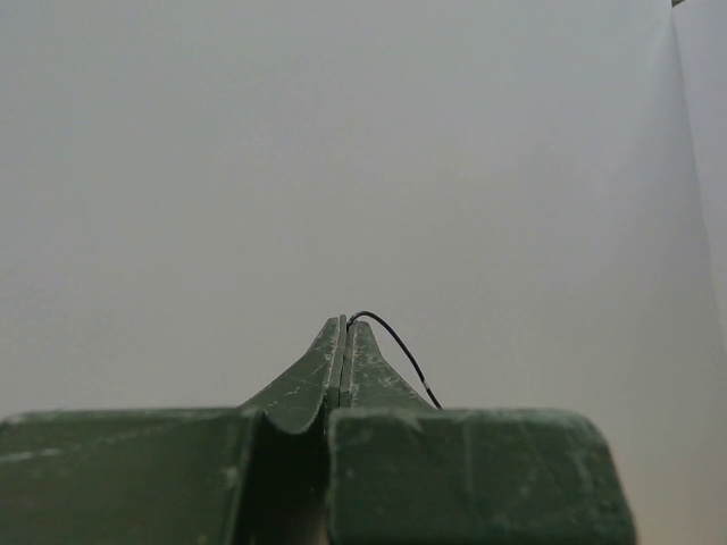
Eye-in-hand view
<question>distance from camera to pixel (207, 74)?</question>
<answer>47.6cm</answer>
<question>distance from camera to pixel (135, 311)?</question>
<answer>47.2cm</answer>
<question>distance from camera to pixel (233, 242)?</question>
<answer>49.7cm</answer>
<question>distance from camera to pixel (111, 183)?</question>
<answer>45.5cm</answer>
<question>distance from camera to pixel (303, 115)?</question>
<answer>51.0cm</answer>
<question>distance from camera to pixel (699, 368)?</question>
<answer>71.9cm</answer>
